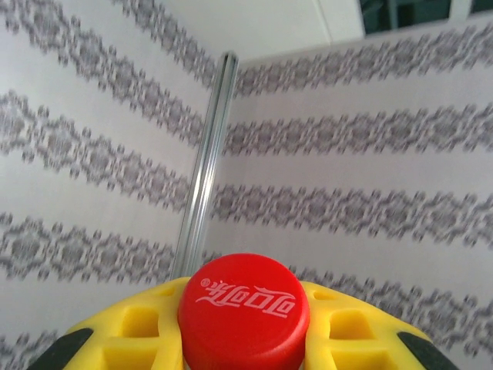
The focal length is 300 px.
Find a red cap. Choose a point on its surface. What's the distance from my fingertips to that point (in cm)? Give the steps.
Where the fingertips would meet: pixel (243, 298), depth: about 9.4 cm
Red cap: pixel (243, 311), depth: about 6.7 cm
Ahead = object depth - fingertip depth = 6.7 - 9.4 = -2.7 cm
Right of the fingertips: about 0.0 cm
Down from the fingertips: about -0.7 cm
Distance = sqrt(ahead^2 + right^2 + down^2) = sqrt((-2.7)^2 + 0.0^2 + (-0.7)^2) = 2.8 cm
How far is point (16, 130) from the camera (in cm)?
34.7
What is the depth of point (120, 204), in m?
0.471
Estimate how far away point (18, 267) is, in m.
0.352
